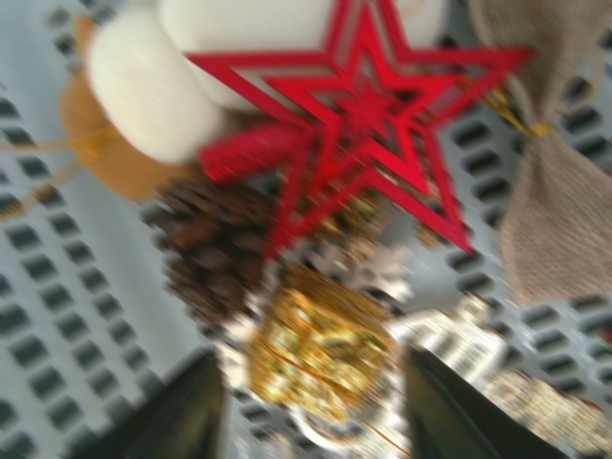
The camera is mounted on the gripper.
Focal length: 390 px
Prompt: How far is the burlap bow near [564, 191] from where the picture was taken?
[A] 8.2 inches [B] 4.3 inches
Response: B

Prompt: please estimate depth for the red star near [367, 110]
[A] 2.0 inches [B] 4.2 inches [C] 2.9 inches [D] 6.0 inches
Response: B

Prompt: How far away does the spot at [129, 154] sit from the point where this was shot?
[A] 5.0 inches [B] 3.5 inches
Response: A

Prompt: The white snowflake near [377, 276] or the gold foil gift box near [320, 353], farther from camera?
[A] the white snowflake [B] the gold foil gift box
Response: A

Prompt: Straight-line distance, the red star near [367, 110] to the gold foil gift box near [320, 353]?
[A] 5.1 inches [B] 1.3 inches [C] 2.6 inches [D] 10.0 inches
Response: C

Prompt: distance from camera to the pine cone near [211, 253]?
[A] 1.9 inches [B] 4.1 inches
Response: B

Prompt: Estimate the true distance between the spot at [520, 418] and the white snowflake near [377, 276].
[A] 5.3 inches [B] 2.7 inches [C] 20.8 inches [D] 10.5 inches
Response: B

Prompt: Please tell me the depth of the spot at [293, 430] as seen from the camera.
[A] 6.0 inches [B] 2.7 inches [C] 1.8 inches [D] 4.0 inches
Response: A

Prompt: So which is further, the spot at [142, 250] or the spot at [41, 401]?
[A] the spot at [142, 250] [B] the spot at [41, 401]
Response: A

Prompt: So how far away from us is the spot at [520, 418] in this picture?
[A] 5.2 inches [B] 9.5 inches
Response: A

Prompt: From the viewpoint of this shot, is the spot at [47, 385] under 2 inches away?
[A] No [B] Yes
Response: A

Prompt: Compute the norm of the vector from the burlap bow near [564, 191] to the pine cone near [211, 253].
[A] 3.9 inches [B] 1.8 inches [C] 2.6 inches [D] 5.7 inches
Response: A

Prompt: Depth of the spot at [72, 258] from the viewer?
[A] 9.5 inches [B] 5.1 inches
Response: B

